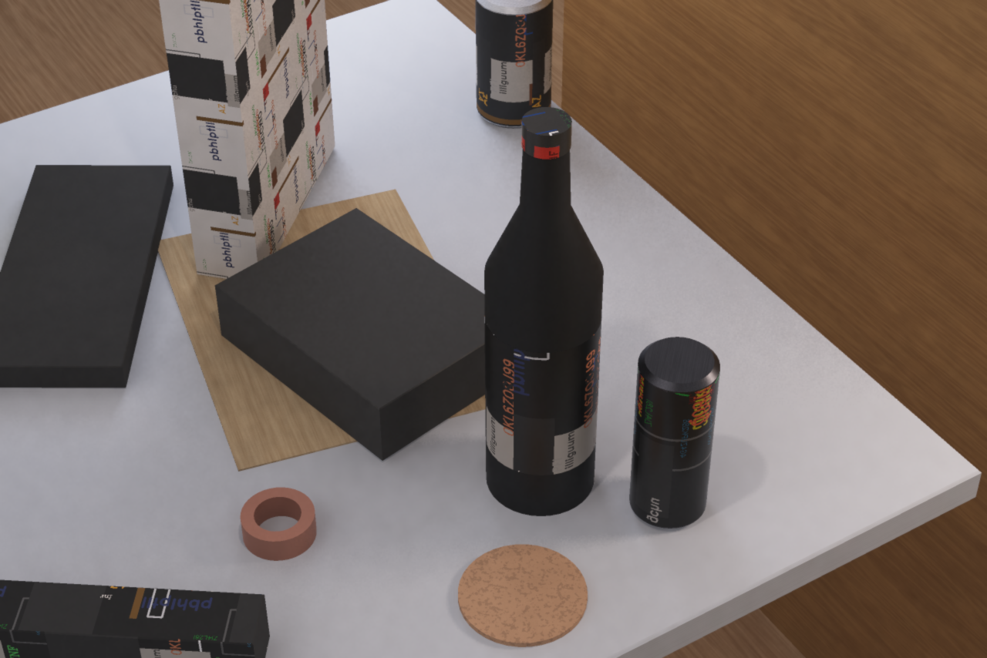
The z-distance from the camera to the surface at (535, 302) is 1.15 metres.
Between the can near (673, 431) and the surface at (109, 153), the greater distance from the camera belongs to the surface at (109, 153).
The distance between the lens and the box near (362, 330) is 1.34 metres.
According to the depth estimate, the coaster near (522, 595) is 1.21 metres from the camera.
